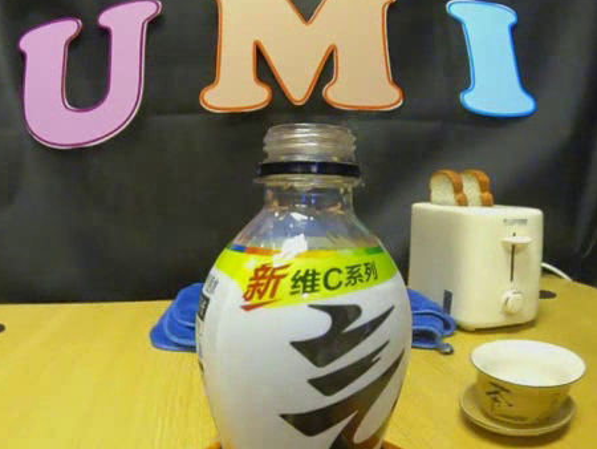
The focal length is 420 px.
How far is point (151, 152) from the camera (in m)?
0.66
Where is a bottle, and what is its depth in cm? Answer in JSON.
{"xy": [301, 332], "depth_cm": 8.8}
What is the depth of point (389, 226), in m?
0.77
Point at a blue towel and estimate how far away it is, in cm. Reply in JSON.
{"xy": [431, 322], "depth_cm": 48.3}
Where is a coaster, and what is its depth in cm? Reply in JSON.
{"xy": [561, 415], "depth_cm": 25.7}
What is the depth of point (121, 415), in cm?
30.5
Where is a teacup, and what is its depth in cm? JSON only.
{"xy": [526, 368], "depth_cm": 28.4}
